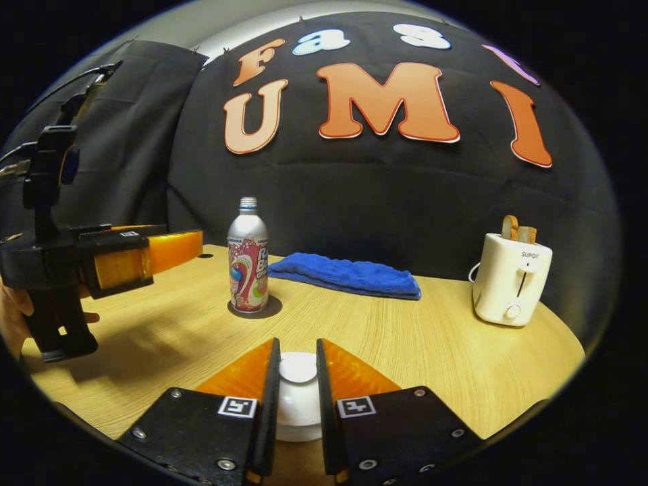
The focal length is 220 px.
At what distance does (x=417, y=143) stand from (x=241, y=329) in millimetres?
553

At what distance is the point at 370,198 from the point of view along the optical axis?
516 millimetres

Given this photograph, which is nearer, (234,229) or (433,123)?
(234,229)

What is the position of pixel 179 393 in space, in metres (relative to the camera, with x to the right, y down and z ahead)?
(-0.058, 0.073, 0.053)

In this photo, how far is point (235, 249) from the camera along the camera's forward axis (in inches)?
10.83

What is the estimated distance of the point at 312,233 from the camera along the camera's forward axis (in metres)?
0.596

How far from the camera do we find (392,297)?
16.37 inches

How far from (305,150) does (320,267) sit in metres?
0.358

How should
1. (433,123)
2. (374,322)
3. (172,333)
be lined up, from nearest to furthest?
(172,333), (374,322), (433,123)

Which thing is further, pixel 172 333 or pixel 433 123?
pixel 433 123

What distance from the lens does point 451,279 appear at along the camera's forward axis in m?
0.501

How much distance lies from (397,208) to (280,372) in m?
0.478

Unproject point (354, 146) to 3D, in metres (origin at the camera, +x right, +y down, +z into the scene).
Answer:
(0.085, -0.276, 0.492)

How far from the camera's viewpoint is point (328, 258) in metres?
0.581

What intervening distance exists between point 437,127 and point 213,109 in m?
0.801

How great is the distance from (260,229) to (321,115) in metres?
0.448

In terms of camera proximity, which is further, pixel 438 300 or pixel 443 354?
pixel 438 300

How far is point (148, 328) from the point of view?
215 millimetres

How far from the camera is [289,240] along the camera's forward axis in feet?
2.051

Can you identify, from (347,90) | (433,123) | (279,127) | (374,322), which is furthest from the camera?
(279,127)

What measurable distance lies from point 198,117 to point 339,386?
1.034 metres

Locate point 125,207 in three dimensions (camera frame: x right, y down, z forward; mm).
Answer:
(-727, -161, 533)

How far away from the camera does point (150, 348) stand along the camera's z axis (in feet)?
0.576
